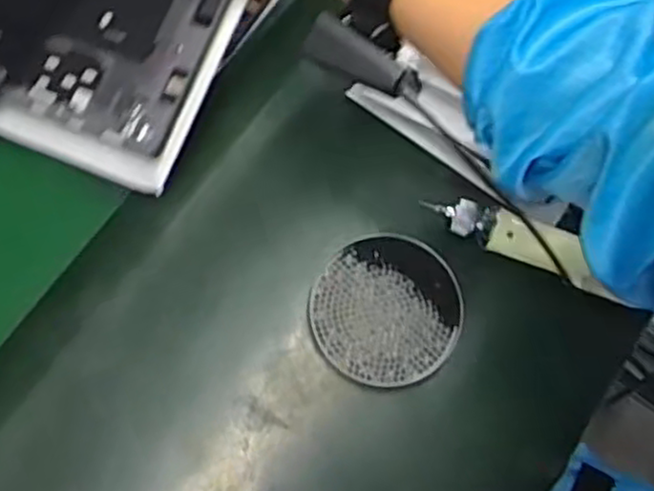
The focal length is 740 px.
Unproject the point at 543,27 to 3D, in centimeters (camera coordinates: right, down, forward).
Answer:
(10.9, -11.0, 37.2)

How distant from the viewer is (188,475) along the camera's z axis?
0.533 metres

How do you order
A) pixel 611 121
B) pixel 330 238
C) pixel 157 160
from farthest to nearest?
pixel 330 238 > pixel 157 160 > pixel 611 121

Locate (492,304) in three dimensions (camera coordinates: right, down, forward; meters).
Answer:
(0.123, 0.044, 0.550)

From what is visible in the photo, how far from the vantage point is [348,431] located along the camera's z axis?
21.34 inches

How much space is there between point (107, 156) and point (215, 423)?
0.691 ft

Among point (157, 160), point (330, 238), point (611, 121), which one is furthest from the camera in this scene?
point (330, 238)

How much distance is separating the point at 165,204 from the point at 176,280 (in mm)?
61

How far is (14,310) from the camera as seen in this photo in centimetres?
56.1

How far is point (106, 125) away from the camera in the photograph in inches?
21.03

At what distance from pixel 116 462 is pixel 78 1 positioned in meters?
0.347

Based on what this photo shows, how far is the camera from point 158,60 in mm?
537

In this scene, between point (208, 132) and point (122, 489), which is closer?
point (122, 489)

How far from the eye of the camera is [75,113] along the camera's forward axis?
54.1 centimetres

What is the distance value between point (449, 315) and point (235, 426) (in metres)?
0.179

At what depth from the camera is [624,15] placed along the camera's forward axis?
36.6cm

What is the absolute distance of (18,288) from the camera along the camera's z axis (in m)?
0.563

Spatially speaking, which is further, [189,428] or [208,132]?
[208,132]

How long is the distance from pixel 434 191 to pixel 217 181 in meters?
0.174

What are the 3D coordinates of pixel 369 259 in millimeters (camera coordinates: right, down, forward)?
(33, 11, 571)

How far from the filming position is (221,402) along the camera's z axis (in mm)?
549

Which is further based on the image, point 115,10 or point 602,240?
point 115,10

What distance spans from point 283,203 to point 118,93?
15.1 centimetres
